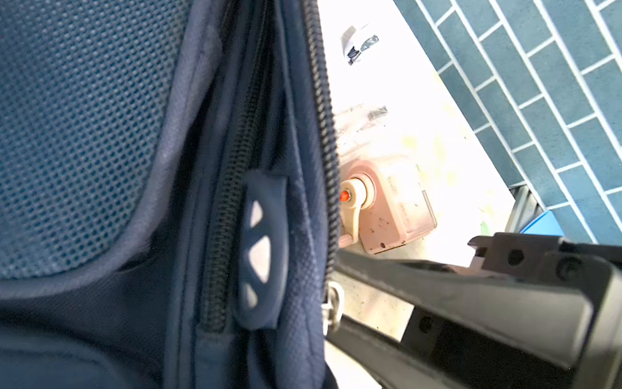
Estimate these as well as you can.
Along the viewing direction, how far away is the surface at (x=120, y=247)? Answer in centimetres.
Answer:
About 7.2 centimetres from the camera.
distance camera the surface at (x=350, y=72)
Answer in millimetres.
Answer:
Depth: 418 millimetres.
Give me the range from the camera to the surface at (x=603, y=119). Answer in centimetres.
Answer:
It's about 52.3 centimetres away.
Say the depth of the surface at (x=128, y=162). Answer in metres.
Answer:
The depth is 0.077 metres.
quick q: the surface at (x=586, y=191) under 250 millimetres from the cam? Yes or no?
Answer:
No.
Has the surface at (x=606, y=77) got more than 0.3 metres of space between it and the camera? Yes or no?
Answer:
Yes.
